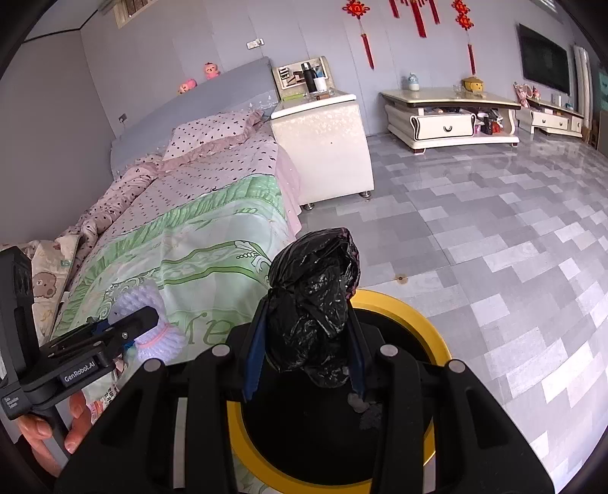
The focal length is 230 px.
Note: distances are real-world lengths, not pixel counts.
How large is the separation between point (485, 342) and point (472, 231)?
0.58 m

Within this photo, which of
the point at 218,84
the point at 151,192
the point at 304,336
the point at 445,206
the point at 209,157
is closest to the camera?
the point at 304,336

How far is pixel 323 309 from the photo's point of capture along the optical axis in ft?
0.34

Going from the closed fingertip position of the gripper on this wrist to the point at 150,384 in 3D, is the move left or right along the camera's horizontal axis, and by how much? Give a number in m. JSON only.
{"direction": "left", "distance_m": 0.051}

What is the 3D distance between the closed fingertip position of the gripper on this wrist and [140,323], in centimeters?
13.9

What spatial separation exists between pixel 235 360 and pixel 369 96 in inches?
96.24

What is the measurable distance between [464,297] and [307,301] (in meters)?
0.87

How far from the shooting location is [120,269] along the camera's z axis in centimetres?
64.8

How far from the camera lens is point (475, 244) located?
864mm

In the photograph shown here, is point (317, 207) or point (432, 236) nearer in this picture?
point (432, 236)

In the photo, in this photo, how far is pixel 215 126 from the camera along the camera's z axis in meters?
1.45

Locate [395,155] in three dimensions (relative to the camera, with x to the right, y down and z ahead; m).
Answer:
(0.737, -0.744, 1.696)

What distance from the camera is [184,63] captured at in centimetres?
154.5

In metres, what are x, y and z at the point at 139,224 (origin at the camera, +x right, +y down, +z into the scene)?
(-0.799, -0.108, 0.920)

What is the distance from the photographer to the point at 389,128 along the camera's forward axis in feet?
6.57

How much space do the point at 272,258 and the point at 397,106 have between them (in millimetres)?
1888

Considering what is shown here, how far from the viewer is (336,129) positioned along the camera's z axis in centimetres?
107.5

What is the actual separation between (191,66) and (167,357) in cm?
255.3

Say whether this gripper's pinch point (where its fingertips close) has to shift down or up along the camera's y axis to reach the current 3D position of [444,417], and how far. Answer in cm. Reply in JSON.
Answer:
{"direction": "down", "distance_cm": 1.7}

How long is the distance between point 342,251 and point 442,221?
1139 mm

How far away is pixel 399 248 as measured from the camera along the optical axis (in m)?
0.99

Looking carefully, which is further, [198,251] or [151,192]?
[151,192]

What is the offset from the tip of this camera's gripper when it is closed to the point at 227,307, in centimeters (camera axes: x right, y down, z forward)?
(-13.6, 7.0, 25.3)

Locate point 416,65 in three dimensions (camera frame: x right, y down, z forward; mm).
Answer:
(1107, -1802, 1601)

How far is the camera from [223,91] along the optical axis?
1597 mm

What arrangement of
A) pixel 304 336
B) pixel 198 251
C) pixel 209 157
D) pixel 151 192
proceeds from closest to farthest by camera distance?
1. pixel 304 336
2. pixel 198 251
3. pixel 151 192
4. pixel 209 157
